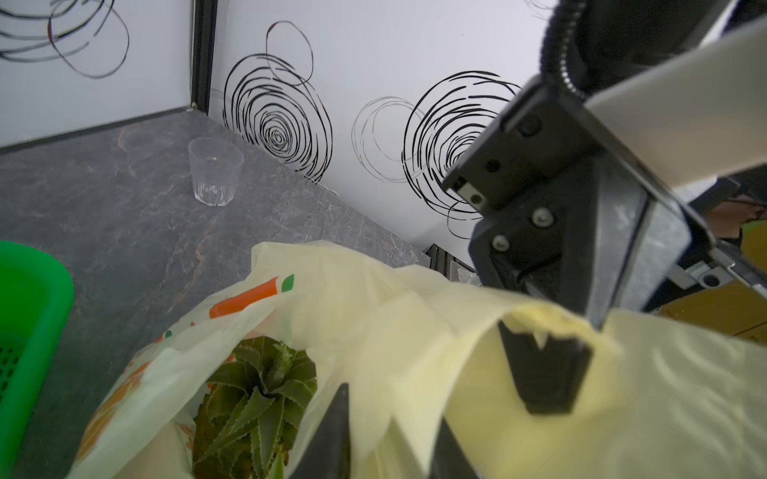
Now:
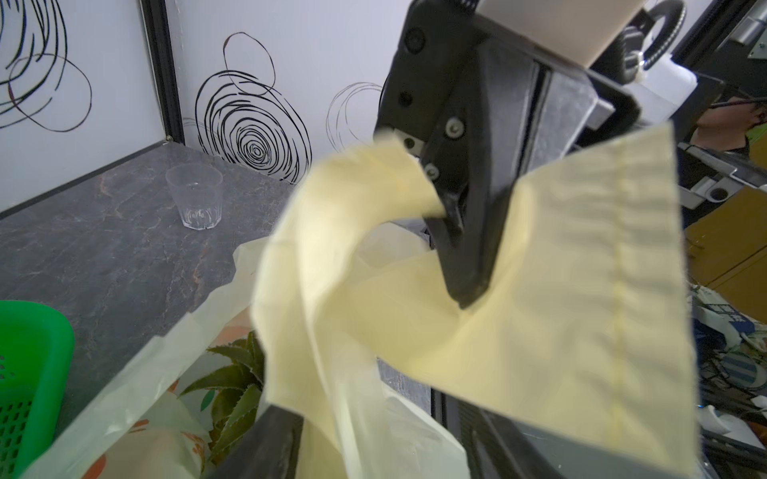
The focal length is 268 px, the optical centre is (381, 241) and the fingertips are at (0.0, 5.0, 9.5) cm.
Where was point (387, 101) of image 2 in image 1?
[473, 162]
